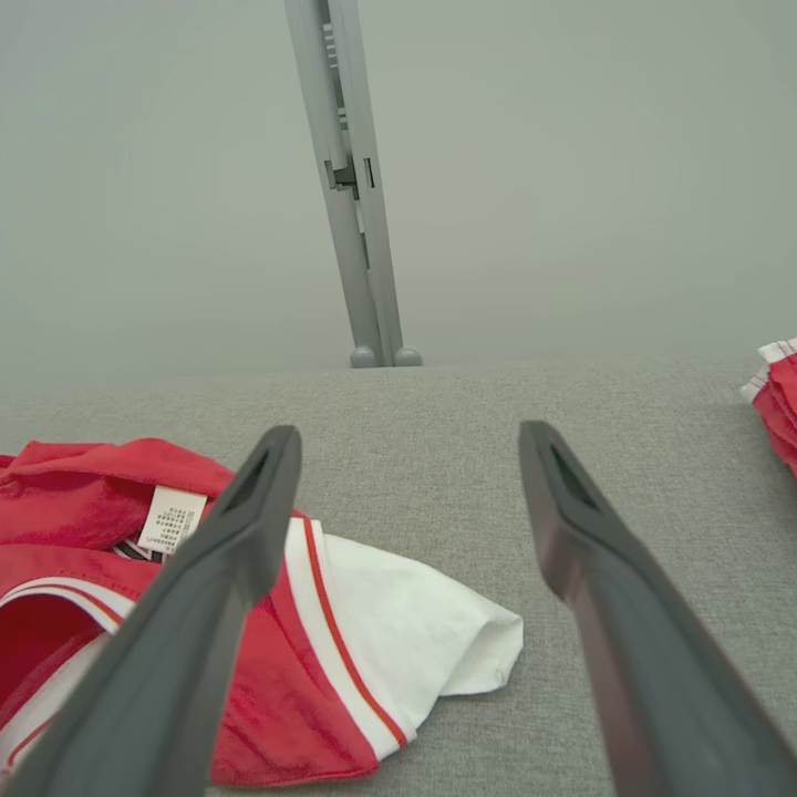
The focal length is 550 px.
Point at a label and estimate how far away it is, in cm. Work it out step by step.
Pixel: (175, 510)
Edges: (162, 552), (182, 490)
Span in the image = sqrt((182 - 162)**2 + (552 - 490)**2) = 65 px
True span ~ 3.2 cm
Distance = focal length * true span / span in the image = 550 * 3.2 / 65 = 27.1 cm
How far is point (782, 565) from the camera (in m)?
0.26
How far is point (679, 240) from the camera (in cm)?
64.9
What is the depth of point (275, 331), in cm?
82.8
